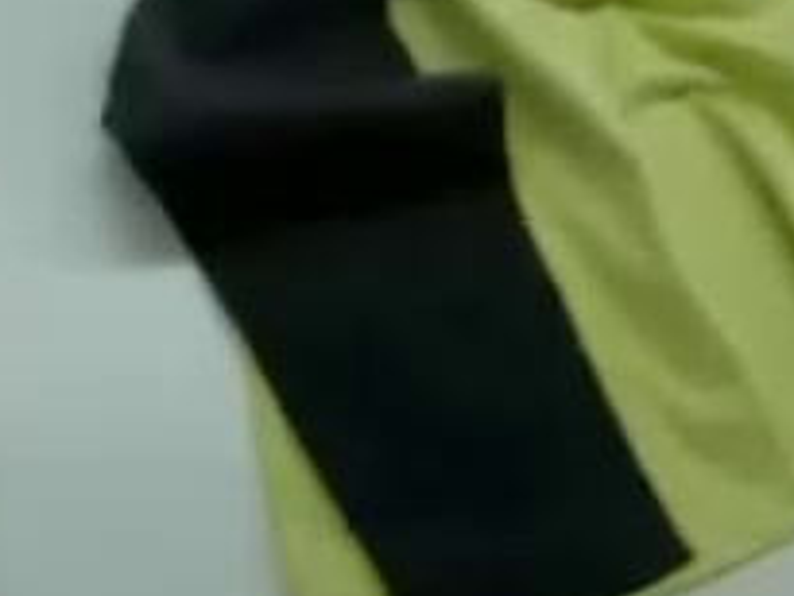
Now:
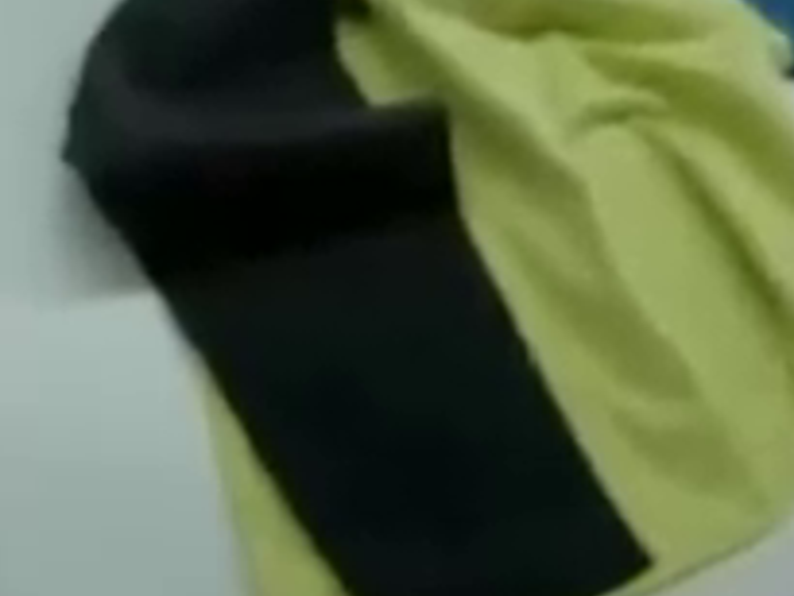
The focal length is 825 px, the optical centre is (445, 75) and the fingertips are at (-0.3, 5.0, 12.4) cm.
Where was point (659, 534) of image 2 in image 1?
[700, 527]
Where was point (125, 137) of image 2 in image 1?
[167, 104]
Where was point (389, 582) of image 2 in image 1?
[422, 570]
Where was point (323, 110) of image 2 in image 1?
[372, 79]
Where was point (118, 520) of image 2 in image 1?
[144, 501]
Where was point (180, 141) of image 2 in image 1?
[222, 109]
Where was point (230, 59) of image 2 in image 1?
[276, 26]
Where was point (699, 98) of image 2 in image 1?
[756, 76]
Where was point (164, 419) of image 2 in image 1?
[197, 397]
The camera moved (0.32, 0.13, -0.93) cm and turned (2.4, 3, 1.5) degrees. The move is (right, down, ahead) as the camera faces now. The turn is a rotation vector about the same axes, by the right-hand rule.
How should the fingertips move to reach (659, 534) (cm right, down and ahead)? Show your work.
Same point in image 1: (700, 527)
Lens distortion: large, but it mostly cancels out here
Without the rotation = (700, 527) rotated by (-2.4, -3, -1.5) degrees = (671, 559)
Shift in y = 559 − 534 = 25 px
Pixels from centre = 559 − 75 = 484 px
Depth = (focal length × move down − pixels from centre × move ahead) / shift = (825 × 0.13 − 484 × (-0.93)) / 25 = (107.25 − (-450.12)) / 25 = 557.37 / 25 = 22.3 cm
Right of the camera ≈ 6.7 cm
Down from the camera ≈ 14.4 cm
From the fingertips = (right, down, depth) − fingertips = (6.7, 14.4, 22.3) − (-0.3, 5.0, 12.4) = (7.0, 9.4, 9.9) cm
Between the fingers? no
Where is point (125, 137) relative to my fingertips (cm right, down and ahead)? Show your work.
Same point in image 1: (167, 104)
Lens distortion: too large to triangulate
Depth ≈ 22.5 cm
Right of the camera ≈ -9.2 cm
Down from the camera ≈ 1.8 cm
From the fingertips = (right, down, depth) − fingertips = (-9.2, 1.8, 22.5) − (-0.3, 5.0, 12.4) = (-8.9, -3.2, 10.1) cm
Between the fingers? no
